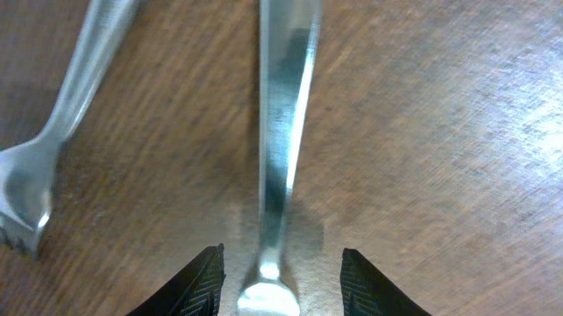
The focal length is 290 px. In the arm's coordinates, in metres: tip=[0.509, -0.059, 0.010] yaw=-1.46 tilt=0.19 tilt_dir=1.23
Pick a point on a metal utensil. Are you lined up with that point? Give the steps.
Metal utensil: at (28, 161)
Where the gripper would land: (285, 236)
Error right in the image ~ -0.097 m
Error up in the image ~ 0.026 m
Image right, in the arm's axes = (cos(yaw), sin(yaw)) = (cos(-1.46), sin(-1.46)) = (0.111, -0.994)
Image up, in the arm's axes = (-sin(yaw), cos(yaw)) = (0.994, 0.111)
Move = error right * image right + error up * image up = -0.097 * (0.111, -0.994) + 0.026 * (0.994, 0.111) = (0.015, 0.099) m
New position = tip + move = (0.509, -0.059) + (0.015, 0.099) = (0.524, 0.040) m
Distance to move = sqrt(0.015**2 + 0.099**2) = 0.100 m
Lined up (within 0.02 m)? 0.100 >= 0.02, so no
